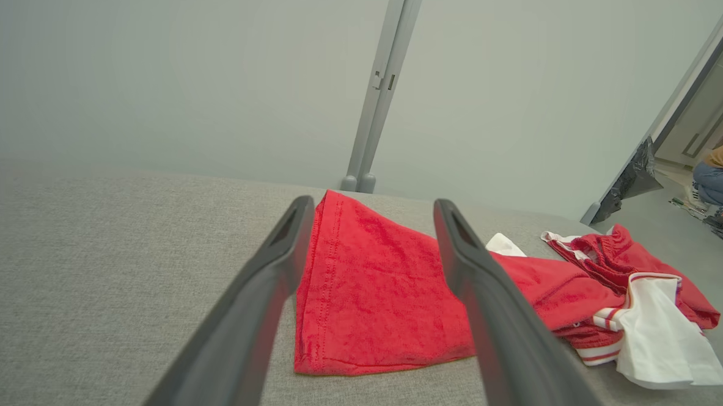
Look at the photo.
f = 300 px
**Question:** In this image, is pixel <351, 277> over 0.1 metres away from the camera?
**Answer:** Yes

